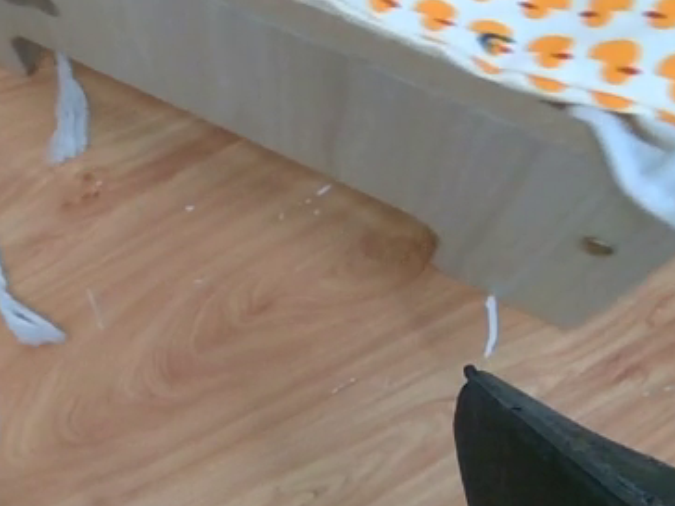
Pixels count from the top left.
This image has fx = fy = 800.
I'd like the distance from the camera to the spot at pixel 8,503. It's about 0.359 m away.
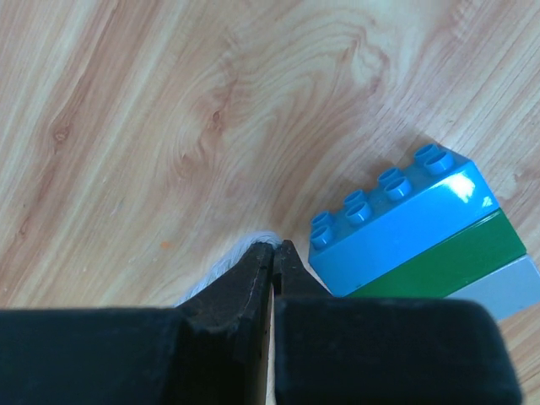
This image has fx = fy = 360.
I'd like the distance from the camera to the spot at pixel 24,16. It's about 0.148 m away.
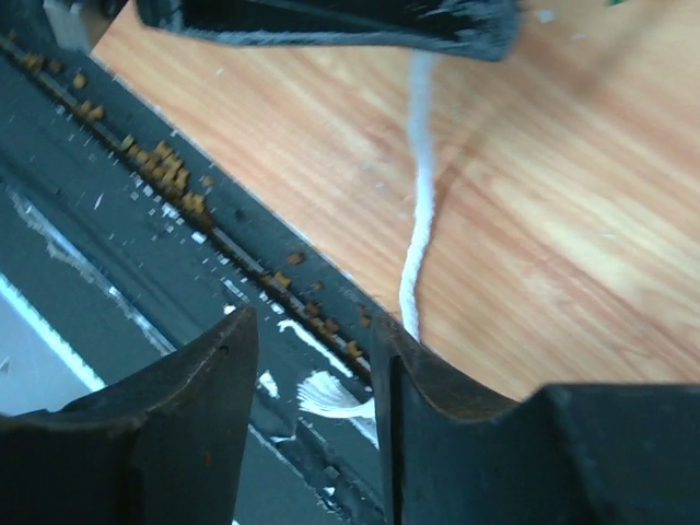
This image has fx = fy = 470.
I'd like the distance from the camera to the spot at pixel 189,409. It's about 0.082 m away.
